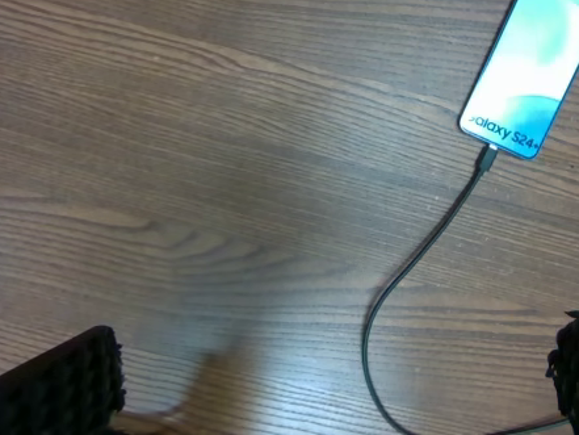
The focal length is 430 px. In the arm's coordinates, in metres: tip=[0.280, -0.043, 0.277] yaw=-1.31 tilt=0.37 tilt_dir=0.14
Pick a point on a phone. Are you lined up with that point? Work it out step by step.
Phone: pixel (562, 1)
Where the gripper would land: (308, 209)
Error right in the picture ≈ 0.214 m
Error up in the picture ≈ 0.179 m
Picture right, in the arm's axes = (cos(yaw), sin(yaw)) = (cos(-1.31), sin(-1.31)) = (0.258, -0.966)
Picture up, in the arm's axes = (-sin(yaw), cos(yaw)) = (0.966, 0.258)
Move = error right × picture right + error up × picture up = 0.214 × (0.258, -0.966) + 0.179 × (0.966, 0.258) = (0.228, -0.161) m
New position = tip + move = (0.280, -0.043) + (0.228, -0.161) = (0.508, -0.204) m
Distance to move = √(0.228² + (-0.161)²) = 0.279 m
Lined up (within 0.02 m)? 0.279 ≥ 0.02, so no
